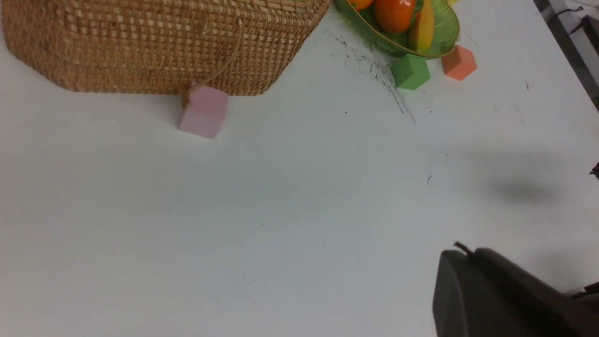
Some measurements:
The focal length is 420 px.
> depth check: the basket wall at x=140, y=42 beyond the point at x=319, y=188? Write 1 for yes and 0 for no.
0
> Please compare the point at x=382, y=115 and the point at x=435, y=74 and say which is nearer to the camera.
The point at x=382, y=115
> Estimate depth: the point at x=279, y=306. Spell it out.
Thirty-eight centimetres
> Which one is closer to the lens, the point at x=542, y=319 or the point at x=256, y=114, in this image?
The point at x=542, y=319
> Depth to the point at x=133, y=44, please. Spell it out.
Thirty-five centimetres
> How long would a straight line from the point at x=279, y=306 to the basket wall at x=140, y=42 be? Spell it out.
Twenty-five centimetres
